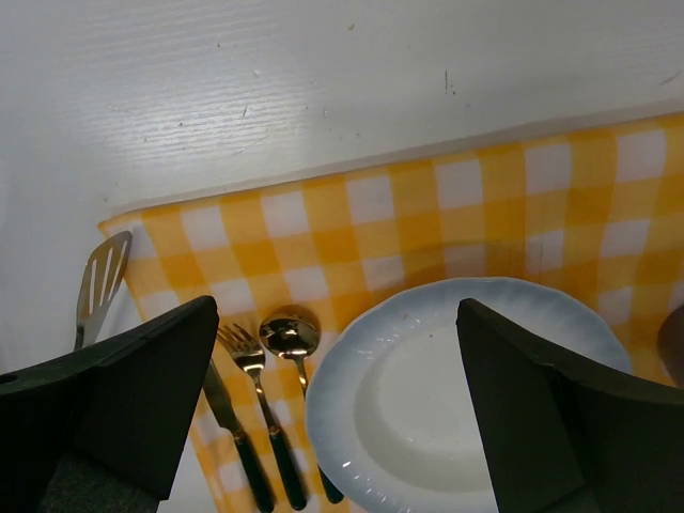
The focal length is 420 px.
Q1. Depth estimate for the surface at (487, 84), please. Report lengths in meters. Just the number.
A1. 0.231

Q2. Depth estimate for the surface at (369, 344), please. Report lengths in meters. Just the number.
A2. 0.253

Q3. Depth estimate for the surface at (569, 279), please. Report lengths in meters. Just the number.
A3. 0.260

